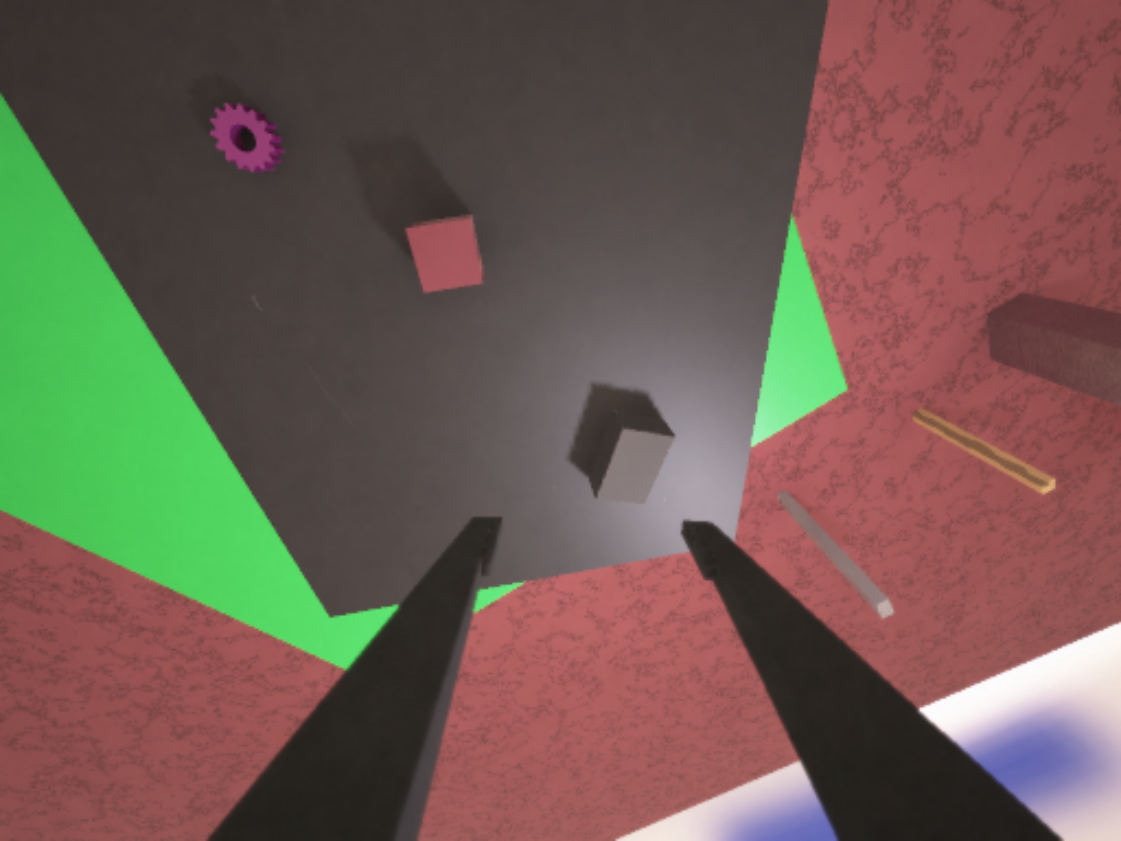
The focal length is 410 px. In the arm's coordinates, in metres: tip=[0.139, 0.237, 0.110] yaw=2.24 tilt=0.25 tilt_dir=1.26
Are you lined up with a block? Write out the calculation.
Block: pixel (445, 252)
Going straight down, the gripper lands at: (533, 321)
Gap right in the picture ≈ -0.046 m
Gap up in the picture ≈ 0.044 m
Picture right, in the arm's axes = (cos(yaw), sin(yaw)) = (cos(2.24), sin(2.24)) = (-0.620, 0.784)
Picture up, in the arm's axes = (-sin(yaw), cos(yaw)) = (-0.784, -0.620)
Move = gap right * picture right + gap up * picture up = -0.046 * (-0.620, 0.784) + 0.044 * (-0.784, -0.620) = (-0.006, -0.063) m
Target = tip + move = (0.139, 0.237) + (-0.006, -0.063) = (0.133, 0.174) m
Distance to move = sqrt((-0.006)^2 + (-0.063)^2) = 0.063 m
Lined up (within 0.02 m)? 0.063 >= 0.02, so no
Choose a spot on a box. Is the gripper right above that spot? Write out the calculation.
Box: pixel (629, 458)
Going straight down, the gripper lands at: (533, 321)
Gap right in the picture ≈ 0.065 m
Gap up in the picture ≈ -0.094 m
Picture right, in the arm's axes = (cos(yaw), sin(yaw)) = (cos(2.24), sin(2.24)) = (-0.620, 0.784)
Picture up, in the arm's axes = (-sin(yaw), cos(yaw)) = (-0.784, -0.620)
Move = gap right * picture right + gap up * picture up = 0.065 * (-0.620, 0.784) + (-0.094) * (-0.784, -0.620) = (0.033, 0.109) m
Target = tip + move = (0.139, 0.237) + (0.033, 0.109) = (0.172, 0.346) m
Distance to move = sqrt(0.033^2 + 0.109^2) = 0.114 m
Lined up (within 0.02 m)? 0.114 >= 0.02, so no
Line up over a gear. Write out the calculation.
Gear: pixel (235, 145)
Going straight down, the gripper lands at: (533, 321)
Gap right in the picture ≈ -0.137 m
Gap up in the picture ≈ 0.087 m
Picture right, in the arm's axes = (cos(yaw), sin(yaw)) = (cos(2.24), sin(2.24)) = (-0.620, 0.784)
Picture up, in the arm's axes = (-sin(yaw), cos(yaw)) = (-0.784, -0.620)
Move = gap right * picture right + gap up * picture up = -0.137 * (-0.620, 0.784) + 0.087 * (-0.784, -0.620) = (0.017, -0.161) m
Target = tip + move = (0.139, 0.237) + (0.017, -0.161) = (0.156, 0.076) m
Distance to move = sqrt(0.017^2 + (-0.161)^2) = 0.162 m
Lined up before moving (within 0.02 m)? 0.162 >= 0.02, so no
